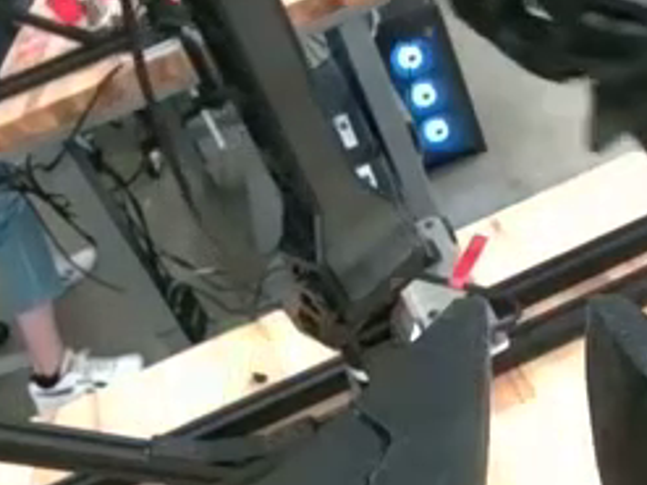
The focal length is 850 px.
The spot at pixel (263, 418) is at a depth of 2.1 ft.
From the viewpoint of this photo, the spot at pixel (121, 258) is 5.8 ft away.
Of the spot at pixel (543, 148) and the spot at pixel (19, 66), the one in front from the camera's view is the spot at pixel (19, 66).
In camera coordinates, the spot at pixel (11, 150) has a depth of 5.1 ft.
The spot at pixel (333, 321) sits 1.8 ft from the camera.
